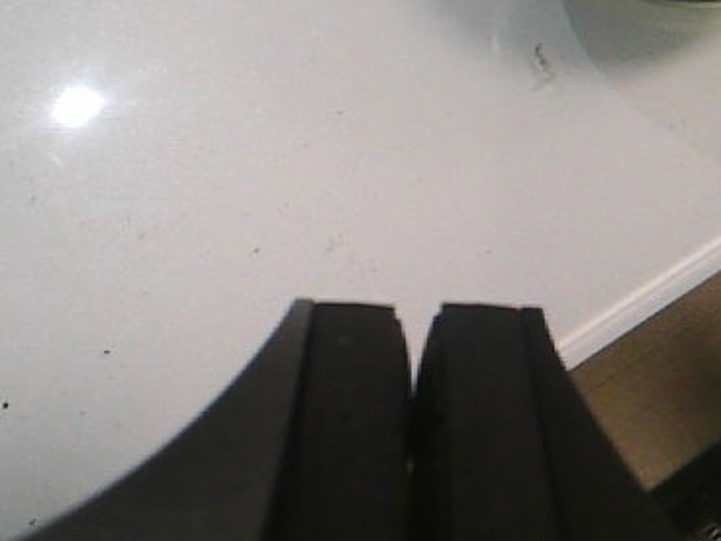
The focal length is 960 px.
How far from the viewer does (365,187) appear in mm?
360

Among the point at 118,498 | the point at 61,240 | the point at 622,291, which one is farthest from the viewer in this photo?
the point at 61,240

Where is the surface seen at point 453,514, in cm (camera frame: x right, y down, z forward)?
(0.8, 2.0, 8.1)

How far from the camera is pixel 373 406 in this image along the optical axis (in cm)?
9.7

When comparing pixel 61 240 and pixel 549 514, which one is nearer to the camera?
pixel 549 514

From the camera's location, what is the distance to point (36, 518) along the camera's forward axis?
34.1 cm

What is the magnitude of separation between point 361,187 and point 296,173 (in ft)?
0.083

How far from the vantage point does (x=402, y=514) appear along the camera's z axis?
0.083 meters

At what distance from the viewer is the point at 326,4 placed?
14.99 inches

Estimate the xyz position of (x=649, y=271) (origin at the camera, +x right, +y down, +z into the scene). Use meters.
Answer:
(0.104, 0.001, 0.342)

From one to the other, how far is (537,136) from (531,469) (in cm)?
28.5

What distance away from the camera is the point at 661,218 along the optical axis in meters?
0.347

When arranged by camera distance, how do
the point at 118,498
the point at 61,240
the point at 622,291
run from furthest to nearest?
1. the point at 61,240
2. the point at 622,291
3. the point at 118,498

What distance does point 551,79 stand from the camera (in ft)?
1.193

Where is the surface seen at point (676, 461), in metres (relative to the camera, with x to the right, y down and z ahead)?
(0.330, 0.198, 1.018)

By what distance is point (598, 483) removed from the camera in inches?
3.37

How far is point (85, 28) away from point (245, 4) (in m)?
0.065

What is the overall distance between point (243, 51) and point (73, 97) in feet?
0.224

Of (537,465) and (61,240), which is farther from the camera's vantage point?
(61,240)

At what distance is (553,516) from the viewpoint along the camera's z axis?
0.081 m

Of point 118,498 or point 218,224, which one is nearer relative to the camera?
point 118,498

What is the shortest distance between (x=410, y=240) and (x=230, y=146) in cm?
7.9

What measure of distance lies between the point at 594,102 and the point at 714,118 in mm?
45
